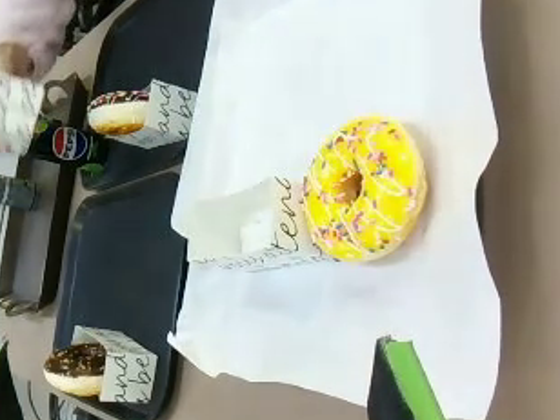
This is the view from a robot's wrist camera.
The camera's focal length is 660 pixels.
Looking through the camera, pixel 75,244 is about 87.8 centimetres away.
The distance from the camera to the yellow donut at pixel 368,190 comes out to 39.3 centimetres.
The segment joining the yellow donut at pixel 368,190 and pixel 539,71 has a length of 12.4 centimetres.
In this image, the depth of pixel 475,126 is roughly 34.9 centimetres.
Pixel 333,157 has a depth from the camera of 41.8 centimetres.
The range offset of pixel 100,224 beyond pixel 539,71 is 46.5 centimetres.
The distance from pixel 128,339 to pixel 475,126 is 47.3 centimetres.
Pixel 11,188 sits 107.0 centimetres from the camera.
